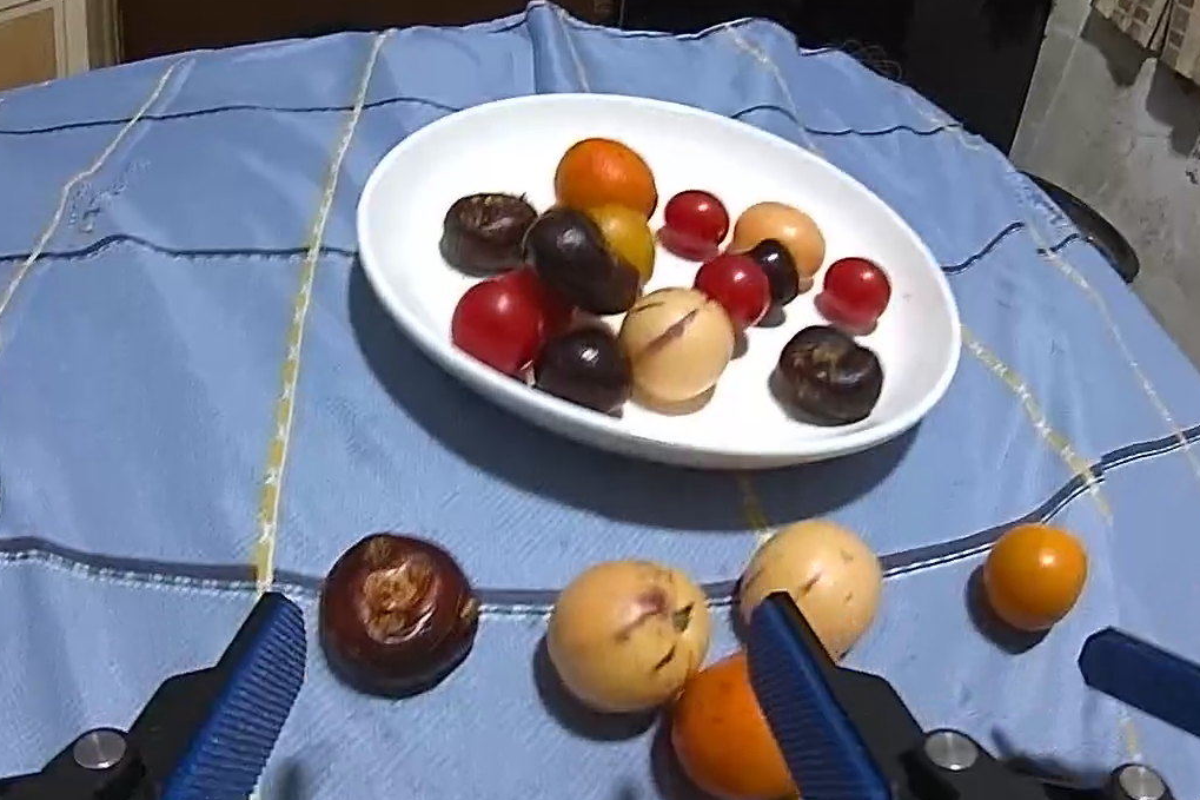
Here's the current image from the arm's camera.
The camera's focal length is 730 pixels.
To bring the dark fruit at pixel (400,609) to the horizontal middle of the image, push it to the right.
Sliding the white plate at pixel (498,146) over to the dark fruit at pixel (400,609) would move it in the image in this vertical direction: down.
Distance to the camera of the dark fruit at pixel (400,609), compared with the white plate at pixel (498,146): closer.
